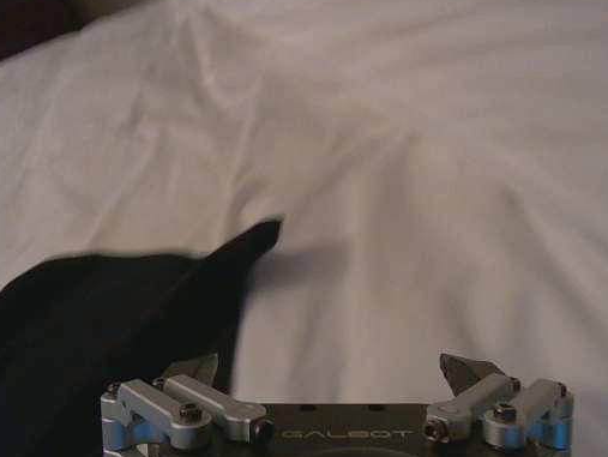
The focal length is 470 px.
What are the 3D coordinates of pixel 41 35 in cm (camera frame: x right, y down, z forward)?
(-142.2, -104.5, 259.4)

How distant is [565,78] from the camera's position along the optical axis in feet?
1.02

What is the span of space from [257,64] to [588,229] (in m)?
0.57

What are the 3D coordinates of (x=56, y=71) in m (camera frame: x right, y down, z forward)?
(-0.553, -0.352, 1.069)

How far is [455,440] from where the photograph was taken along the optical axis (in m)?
0.13

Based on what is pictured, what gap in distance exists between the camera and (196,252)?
1.298 ft

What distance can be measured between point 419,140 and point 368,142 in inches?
2.04

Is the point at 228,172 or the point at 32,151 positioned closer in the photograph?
the point at 228,172

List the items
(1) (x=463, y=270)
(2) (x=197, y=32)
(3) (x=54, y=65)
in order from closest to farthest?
(1) (x=463, y=270), (2) (x=197, y=32), (3) (x=54, y=65)

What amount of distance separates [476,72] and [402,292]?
0.18 metres

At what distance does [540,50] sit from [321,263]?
0.21 meters

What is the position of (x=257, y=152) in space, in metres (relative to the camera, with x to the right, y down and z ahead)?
(-0.049, -0.079, 0.503)

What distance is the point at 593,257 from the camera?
0.28 metres

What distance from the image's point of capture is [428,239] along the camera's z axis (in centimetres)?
32.7

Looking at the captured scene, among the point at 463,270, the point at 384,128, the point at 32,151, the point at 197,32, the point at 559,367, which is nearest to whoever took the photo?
the point at 559,367

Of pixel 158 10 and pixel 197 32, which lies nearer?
pixel 197 32

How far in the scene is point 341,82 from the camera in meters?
0.51

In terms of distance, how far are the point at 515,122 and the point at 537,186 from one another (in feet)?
0.16

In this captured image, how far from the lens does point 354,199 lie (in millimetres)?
384

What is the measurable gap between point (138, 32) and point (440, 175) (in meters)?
1.01

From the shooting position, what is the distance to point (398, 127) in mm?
440

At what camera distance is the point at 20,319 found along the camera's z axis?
39.3 centimetres

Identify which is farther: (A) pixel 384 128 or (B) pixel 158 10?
(B) pixel 158 10
